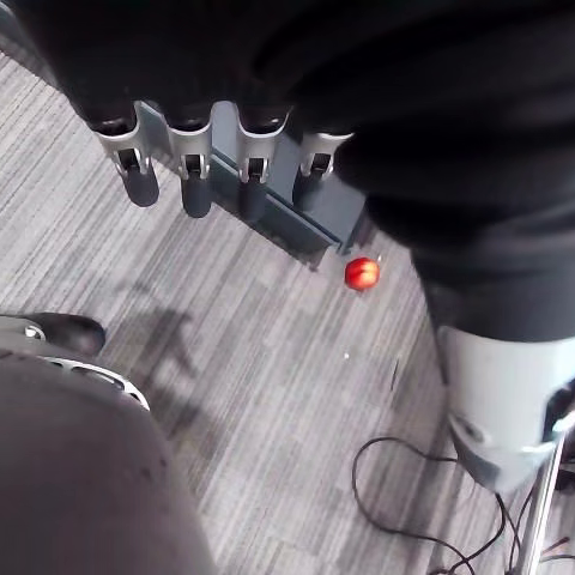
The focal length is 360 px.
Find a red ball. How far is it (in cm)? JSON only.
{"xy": [363, 270], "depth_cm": 72.0}
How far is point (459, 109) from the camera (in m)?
0.05
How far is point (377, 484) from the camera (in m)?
0.73
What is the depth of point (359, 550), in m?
0.71
